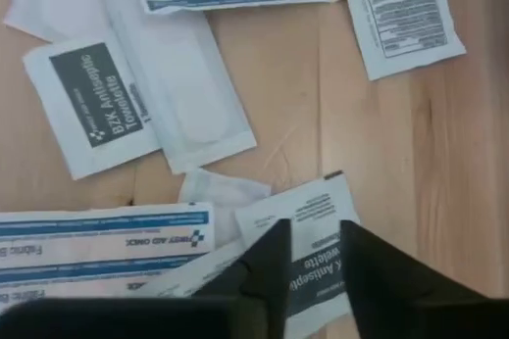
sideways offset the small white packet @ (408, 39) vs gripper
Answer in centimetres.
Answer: 5.0 cm right.
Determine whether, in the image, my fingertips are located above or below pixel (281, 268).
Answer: Above.
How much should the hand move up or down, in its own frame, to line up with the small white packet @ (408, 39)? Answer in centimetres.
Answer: 6.5 cm up.
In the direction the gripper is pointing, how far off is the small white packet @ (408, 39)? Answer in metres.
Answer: About 0.074 m.
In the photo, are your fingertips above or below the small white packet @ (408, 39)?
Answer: Below.
